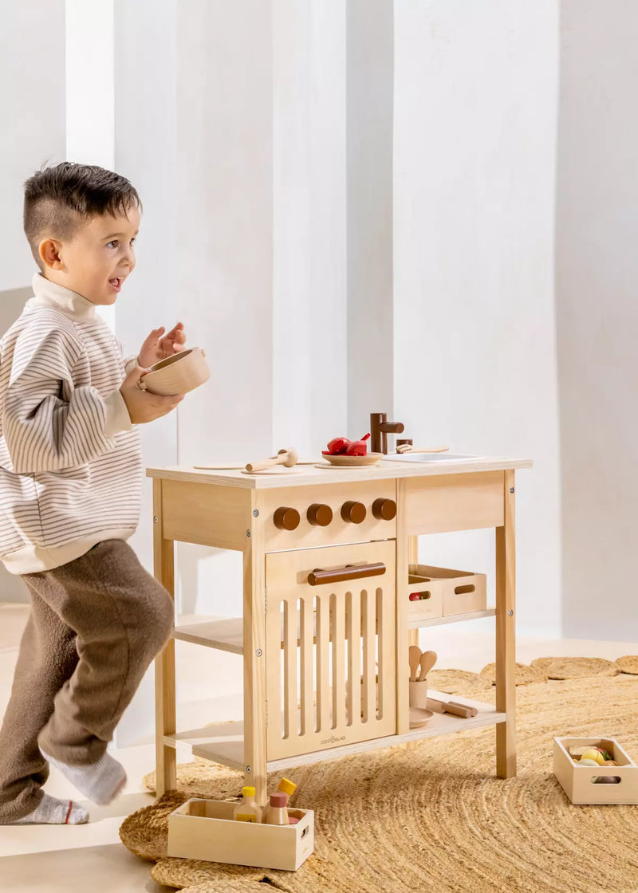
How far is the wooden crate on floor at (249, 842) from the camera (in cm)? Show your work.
Edges: (168, 826), (314, 843)
Actual size across the view ~ 25.6 cm
Apparent size = sqrt((314 - 168)**2 + (843 - 826)**2) = 147 px
Focal length ~ 1000 px
Depth = focal length * actual size / apparent size = 1000 * 25.6 / 147 = 174.1 cm
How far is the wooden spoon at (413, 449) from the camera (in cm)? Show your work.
Edges: (395, 449), (448, 447)
Actual size across the view ~ 12.7 cm
Apparent size = sqrt((448 - 395)**2 + (449 - 447)**2) = 53 px
Depth = focal length * actual size / apparent size = 1000 * 12.7 / 53 = 239.6 cm
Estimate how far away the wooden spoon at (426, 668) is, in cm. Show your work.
Edges: (428, 651), (424, 681)
Actual size across the view ~ 6.8 cm
Apparent size = sqrt((428 - 424)**2 + (681 - 651)**2) = 30 px
Depth = focal length * actual size / apparent size = 1000 * 6.8 / 30 = 226.7 cm
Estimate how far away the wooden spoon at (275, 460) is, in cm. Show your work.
Edges: (245, 465), (298, 457)
Actual size across the view ~ 10.5 cm
Apparent size = sqrt((298 - 245)**2 + (465 - 457)**2) = 54 px
Depth = focal length * actual size / apparent size = 1000 * 10.5 / 54 = 194.4 cm
